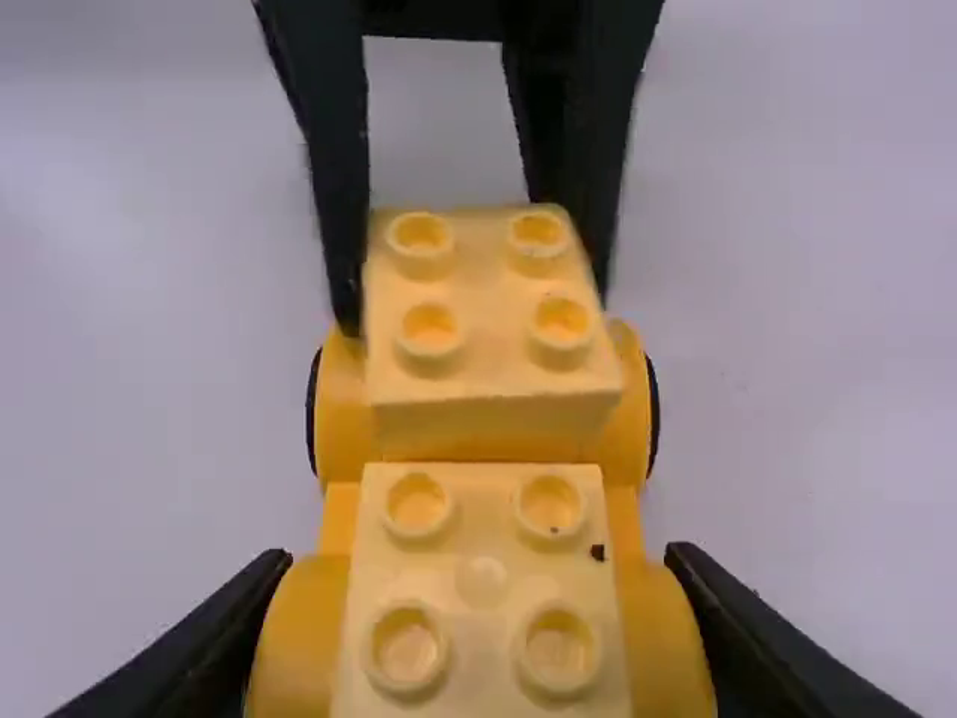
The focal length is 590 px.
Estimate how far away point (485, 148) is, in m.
0.196
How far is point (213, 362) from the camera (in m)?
0.140
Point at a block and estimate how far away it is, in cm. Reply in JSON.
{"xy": [483, 605], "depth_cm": 6.7}
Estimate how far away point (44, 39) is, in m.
0.242
